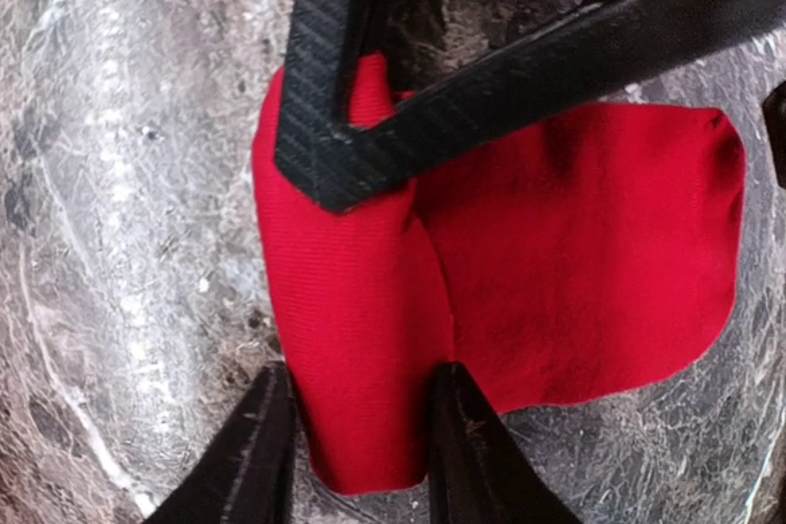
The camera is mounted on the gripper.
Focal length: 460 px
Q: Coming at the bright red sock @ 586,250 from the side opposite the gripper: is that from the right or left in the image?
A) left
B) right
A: B
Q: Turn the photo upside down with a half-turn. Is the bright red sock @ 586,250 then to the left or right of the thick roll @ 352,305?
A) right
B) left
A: B
